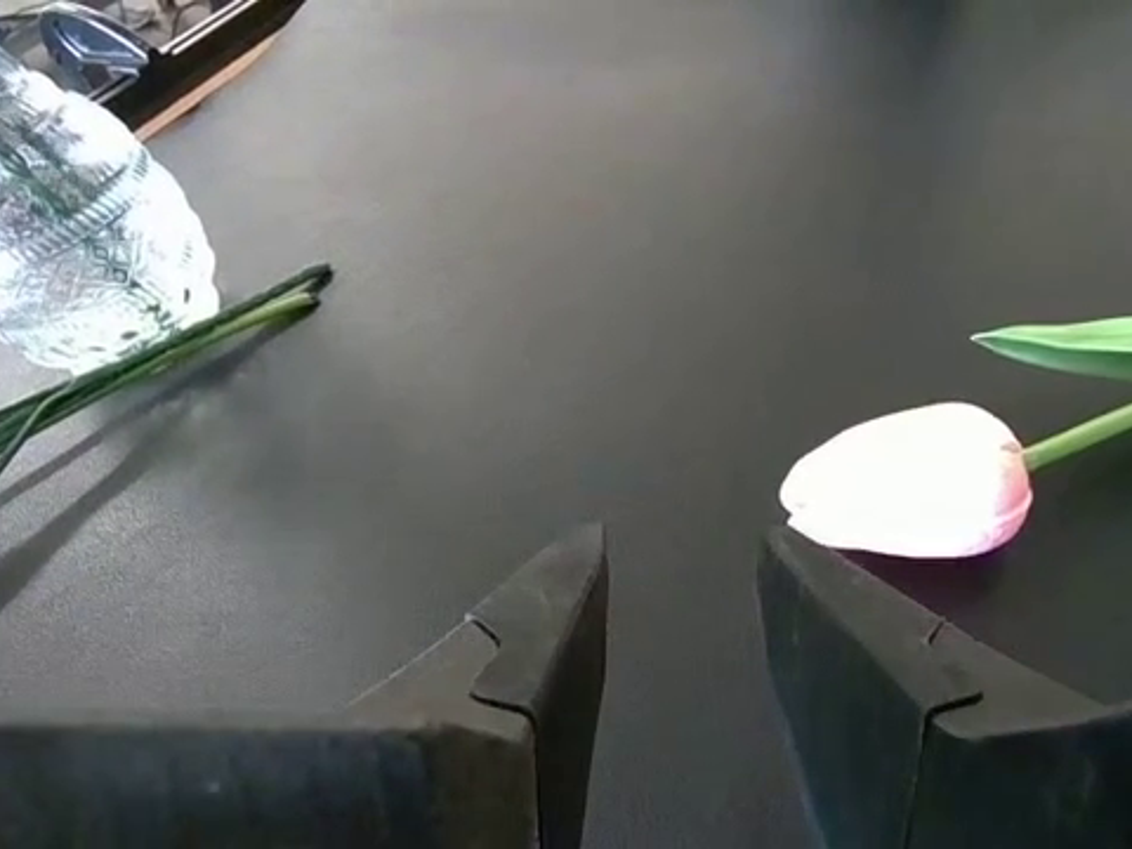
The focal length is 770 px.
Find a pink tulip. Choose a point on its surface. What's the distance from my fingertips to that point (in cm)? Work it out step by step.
Where the fingertips would meet: at (691, 565), depth ≈ 11.0 cm
Pink tulip: at (911, 491), depth ≈ 14.7 cm
Ahead = object depth - fingertip depth = 14.7 - 11.0 = 3.7 cm
Right of the fingertips ≈ 4.6 cm
Down from the fingertips ≈ -0.7 cm
Straight-line distance = sqrt(ahead^2 + right^2 + down^2) = sqrt(3.7^2 + 4.6^2 + (-0.7)^2) = 5.9 cm
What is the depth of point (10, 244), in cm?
21.9
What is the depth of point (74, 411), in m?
0.245
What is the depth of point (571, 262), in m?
0.258
